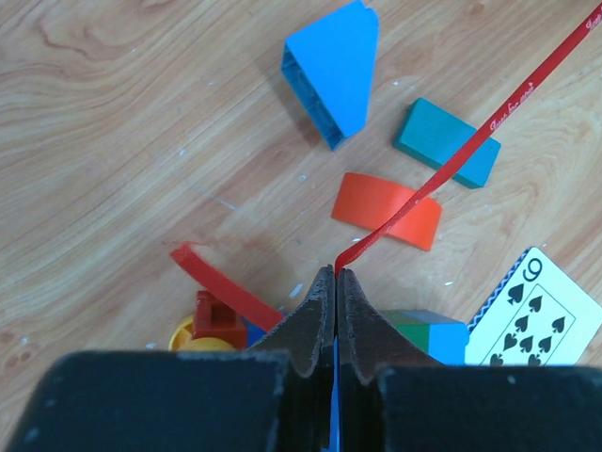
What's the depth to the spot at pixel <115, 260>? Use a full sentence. The distance between the lens and the spot at pixel <115, 260> is 19.0 cm.
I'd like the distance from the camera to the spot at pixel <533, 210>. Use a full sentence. Measured from the camera, the spot at pixel <533, 210> is 21.1 cm away.
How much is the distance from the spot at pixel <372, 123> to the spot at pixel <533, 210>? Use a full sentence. Measured point to point, the spot at pixel <372, 123> and the spot at pixel <533, 210> are 10.2 cm apart.
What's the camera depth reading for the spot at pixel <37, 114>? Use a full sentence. Relative to the camera, the spot at pixel <37, 114> sits at a depth of 18.8 cm.
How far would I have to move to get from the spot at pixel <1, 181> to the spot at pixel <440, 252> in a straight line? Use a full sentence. From the spot at pixel <1, 181> to the spot at pixel <440, 252> it is 20.4 cm.
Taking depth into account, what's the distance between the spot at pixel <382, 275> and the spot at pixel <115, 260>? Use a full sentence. The distance of the spot at pixel <382, 275> from the spot at pixel <115, 260> is about 12.5 cm.
